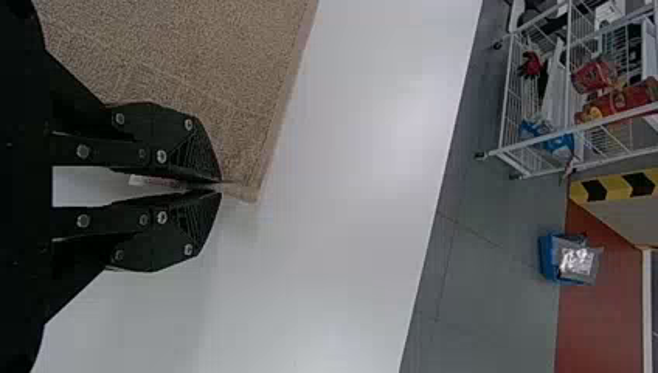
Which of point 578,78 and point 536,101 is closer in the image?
point 578,78

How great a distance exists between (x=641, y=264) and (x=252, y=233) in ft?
9.310

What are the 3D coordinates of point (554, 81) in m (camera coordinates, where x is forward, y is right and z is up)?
(1.790, 1.183, 0.554)

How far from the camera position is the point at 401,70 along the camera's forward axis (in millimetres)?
304

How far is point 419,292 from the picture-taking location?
4.163 feet

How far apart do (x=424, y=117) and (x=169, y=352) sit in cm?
26.2

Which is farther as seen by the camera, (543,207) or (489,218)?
(543,207)

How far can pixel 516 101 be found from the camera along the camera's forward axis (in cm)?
165.9

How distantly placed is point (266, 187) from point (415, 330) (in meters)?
1.189

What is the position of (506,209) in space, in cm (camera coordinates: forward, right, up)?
(159.3, 82.0, -11.4)

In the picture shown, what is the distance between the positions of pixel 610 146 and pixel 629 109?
14.1 cm

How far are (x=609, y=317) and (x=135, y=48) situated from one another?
2506mm

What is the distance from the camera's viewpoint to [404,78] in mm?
303

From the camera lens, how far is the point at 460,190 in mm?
1467

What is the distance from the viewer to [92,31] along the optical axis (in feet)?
0.660

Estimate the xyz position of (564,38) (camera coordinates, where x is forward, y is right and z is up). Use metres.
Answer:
(2.001, 1.380, 0.881)

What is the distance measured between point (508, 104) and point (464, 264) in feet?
2.736

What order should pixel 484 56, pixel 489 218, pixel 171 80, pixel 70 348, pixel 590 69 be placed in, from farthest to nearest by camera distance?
pixel 484 56 > pixel 489 218 > pixel 590 69 > pixel 171 80 > pixel 70 348

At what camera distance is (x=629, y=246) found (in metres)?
2.120

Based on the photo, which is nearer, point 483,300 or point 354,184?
point 354,184

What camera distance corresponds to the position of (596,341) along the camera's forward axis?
1787 millimetres

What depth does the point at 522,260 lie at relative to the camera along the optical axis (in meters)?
1.584

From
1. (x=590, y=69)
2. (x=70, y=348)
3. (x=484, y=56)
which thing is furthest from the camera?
(x=484, y=56)
